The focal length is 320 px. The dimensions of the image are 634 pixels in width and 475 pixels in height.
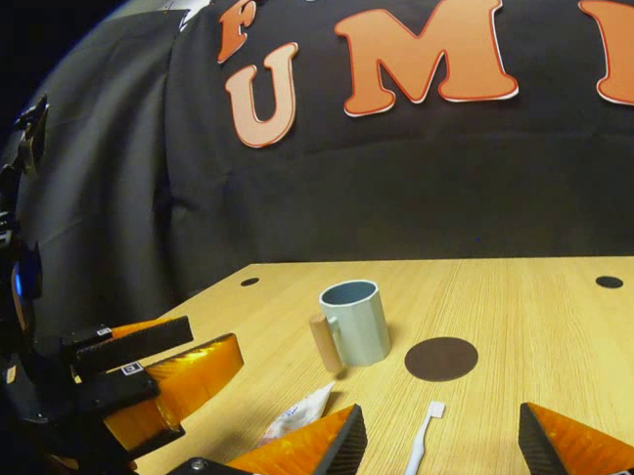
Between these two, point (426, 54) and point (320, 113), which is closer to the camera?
point (426, 54)

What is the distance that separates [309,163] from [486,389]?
678mm

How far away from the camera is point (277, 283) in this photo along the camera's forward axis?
30.57 inches

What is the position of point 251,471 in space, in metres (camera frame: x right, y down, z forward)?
(-0.036, 0.089, 0.081)

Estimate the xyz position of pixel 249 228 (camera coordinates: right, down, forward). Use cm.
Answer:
(-22.7, -3.9, 100.4)

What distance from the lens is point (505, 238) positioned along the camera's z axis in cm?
56.2

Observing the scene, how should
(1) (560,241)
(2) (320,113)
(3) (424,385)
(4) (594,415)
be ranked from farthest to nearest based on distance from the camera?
1. (2) (320,113)
2. (1) (560,241)
3. (3) (424,385)
4. (4) (594,415)

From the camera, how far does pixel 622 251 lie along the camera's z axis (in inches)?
15.93

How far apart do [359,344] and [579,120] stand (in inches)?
22.55

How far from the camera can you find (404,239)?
70.5cm

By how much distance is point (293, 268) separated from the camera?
2.866 feet

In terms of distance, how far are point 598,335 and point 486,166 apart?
1.361 ft

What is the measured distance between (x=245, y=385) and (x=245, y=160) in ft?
2.342

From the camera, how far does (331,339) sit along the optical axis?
0.337 m

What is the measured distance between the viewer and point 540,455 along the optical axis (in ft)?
0.212

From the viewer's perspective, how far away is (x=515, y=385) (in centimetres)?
24.0

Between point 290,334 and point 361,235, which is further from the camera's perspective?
point 361,235

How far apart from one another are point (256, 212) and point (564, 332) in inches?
34.08

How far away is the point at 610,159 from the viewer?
14.37 inches

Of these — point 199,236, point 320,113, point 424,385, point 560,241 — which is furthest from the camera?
point 199,236

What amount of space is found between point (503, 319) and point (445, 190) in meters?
0.341

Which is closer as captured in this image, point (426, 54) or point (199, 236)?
point (426, 54)

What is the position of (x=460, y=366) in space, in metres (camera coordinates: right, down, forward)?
(0.158, 0.171, 0.303)
